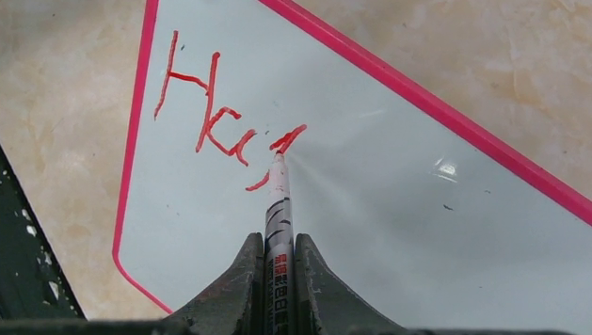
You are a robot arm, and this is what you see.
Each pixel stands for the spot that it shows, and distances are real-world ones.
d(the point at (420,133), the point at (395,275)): 8.1 centimetres
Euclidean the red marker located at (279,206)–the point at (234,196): 8.7 centimetres
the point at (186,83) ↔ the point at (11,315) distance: 32.4 centimetres
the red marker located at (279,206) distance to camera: 15.0 centimetres
